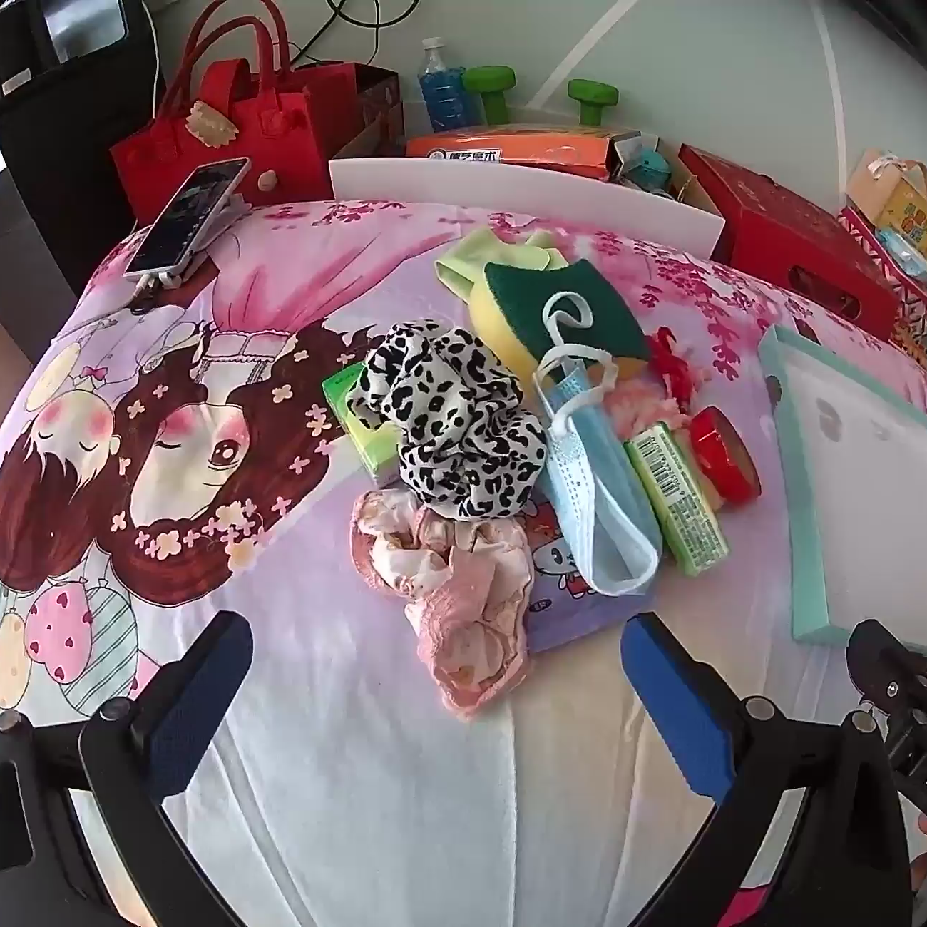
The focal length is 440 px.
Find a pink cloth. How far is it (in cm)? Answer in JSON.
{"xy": [456, 607], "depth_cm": 14.9}
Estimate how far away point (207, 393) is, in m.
0.239
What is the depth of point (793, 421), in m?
0.203
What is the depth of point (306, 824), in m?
0.139
